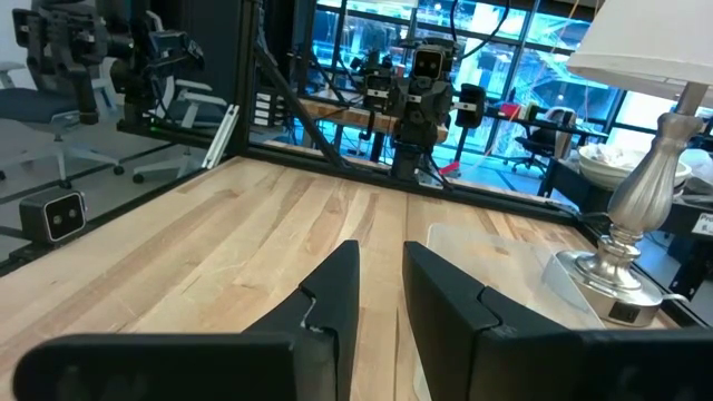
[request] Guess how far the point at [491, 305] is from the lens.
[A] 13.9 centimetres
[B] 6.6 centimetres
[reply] [B] 6.6 centimetres
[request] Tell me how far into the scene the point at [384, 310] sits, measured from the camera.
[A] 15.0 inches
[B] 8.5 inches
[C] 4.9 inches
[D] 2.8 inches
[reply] [A] 15.0 inches
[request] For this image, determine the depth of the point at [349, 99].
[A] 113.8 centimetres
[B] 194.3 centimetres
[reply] [B] 194.3 centimetres
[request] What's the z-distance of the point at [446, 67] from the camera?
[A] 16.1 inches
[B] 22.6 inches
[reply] [B] 22.6 inches
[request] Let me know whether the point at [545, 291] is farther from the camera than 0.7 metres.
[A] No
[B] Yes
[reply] [A] No
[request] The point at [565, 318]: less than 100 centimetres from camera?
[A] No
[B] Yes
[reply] [B] Yes
